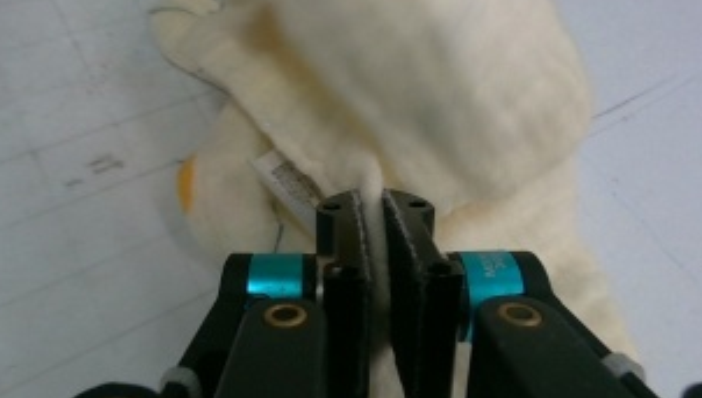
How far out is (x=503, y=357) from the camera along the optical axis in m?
0.063

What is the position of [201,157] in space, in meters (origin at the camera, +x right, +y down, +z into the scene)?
(-0.041, -0.011, 0.135)

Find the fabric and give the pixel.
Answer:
[431, 66]

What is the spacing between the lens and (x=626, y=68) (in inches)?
8.03

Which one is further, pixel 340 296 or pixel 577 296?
pixel 577 296

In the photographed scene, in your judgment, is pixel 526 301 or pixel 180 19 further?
pixel 180 19

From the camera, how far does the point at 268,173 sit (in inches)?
4.13

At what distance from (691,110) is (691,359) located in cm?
10.0

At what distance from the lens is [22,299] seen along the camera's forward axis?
0.115 m

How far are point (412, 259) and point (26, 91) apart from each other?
0.421ft

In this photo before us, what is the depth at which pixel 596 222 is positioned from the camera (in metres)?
0.163

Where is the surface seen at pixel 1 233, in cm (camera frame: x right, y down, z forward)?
(-8.8, 0.9, 12.1)

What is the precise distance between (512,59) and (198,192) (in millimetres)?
80

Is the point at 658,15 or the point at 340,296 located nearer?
the point at 340,296

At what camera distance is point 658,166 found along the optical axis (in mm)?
182

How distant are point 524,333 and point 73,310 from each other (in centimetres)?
10.2

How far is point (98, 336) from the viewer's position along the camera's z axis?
4.50 inches

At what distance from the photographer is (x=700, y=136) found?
0.194m
